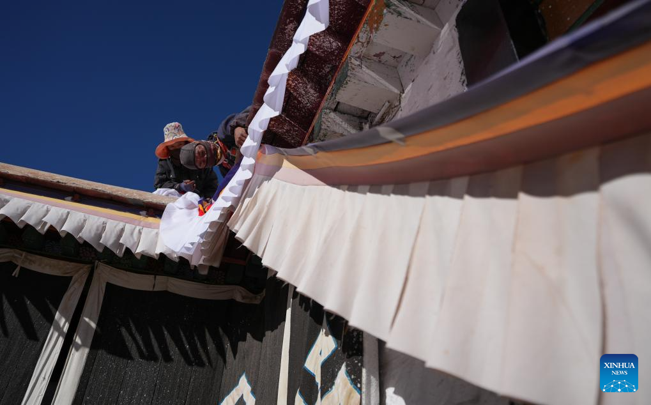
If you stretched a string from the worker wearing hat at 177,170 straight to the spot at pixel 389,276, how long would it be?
3.11 metres
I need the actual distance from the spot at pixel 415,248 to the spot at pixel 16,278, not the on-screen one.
2.87 metres
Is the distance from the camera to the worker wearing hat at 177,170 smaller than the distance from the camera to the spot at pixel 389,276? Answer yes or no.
no
